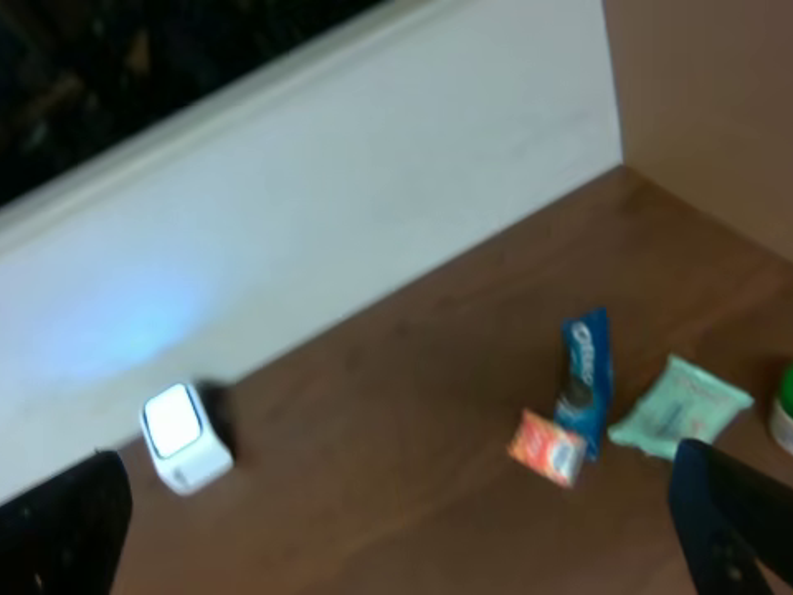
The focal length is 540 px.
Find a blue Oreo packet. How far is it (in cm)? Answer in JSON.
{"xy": [584, 404], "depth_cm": 59.5}
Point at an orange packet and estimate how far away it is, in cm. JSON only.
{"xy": [547, 447], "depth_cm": 56.8}
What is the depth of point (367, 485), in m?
0.66
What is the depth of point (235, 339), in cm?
80.6
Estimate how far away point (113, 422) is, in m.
0.81
